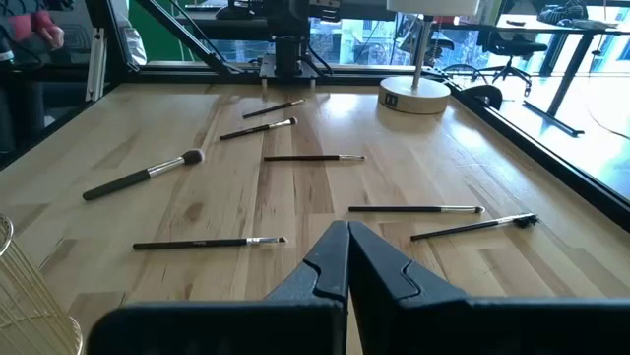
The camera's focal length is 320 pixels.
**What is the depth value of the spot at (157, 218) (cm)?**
33 cm.

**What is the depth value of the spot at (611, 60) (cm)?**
314 cm.

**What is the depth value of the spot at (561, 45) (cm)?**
335 cm.

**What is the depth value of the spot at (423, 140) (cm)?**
51 cm.

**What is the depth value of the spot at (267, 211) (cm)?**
35 cm.

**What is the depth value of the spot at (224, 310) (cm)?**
3 cm.

